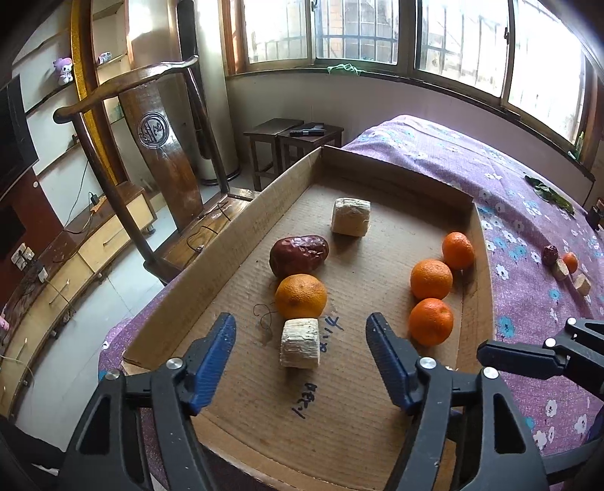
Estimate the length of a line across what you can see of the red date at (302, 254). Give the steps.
Physical size ~ 4.7 cm
Opposite edges: (268, 261), (328, 250)
Size in pixels = sqrt((328 - 268)**2 + (261 - 250)**2) = 61 px
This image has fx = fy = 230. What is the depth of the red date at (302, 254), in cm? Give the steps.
Depth = focal length * physical size / size in pixels = 230 * 4.7 / 61 = 17.7 cm
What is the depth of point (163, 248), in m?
0.60
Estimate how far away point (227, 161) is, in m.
1.72
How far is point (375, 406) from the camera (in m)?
0.12
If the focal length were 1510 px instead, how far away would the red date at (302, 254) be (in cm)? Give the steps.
Depth = focal length * physical size / size in pixels = 1510 * 4.7 / 61 = 116.3 cm
